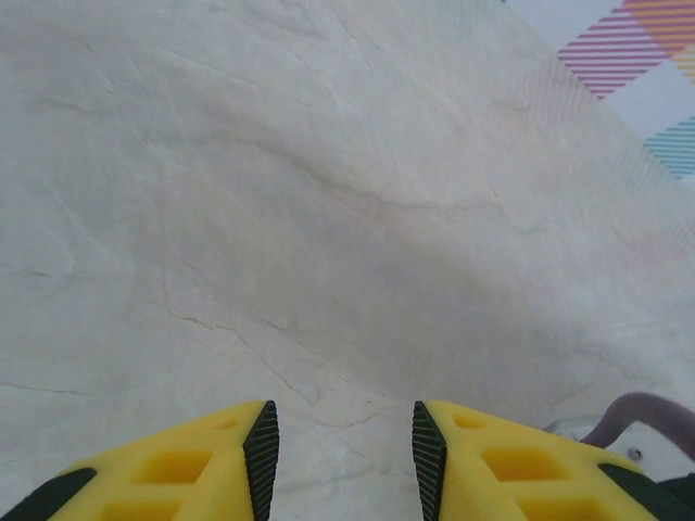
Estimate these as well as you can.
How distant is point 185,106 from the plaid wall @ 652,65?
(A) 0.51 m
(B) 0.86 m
(A) 0.51 m
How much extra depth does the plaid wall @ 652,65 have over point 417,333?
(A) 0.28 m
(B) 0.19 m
(B) 0.19 m
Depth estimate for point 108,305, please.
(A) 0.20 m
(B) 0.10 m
(A) 0.20 m
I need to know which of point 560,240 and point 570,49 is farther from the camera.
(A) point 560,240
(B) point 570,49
(B) point 570,49
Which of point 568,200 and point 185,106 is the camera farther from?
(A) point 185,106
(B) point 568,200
(B) point 568,200
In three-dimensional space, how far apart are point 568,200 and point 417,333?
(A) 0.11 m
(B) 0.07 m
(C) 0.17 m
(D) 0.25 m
(D) 0.25 m
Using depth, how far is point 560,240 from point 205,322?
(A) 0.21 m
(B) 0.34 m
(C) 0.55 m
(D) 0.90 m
(B) 0.34 m
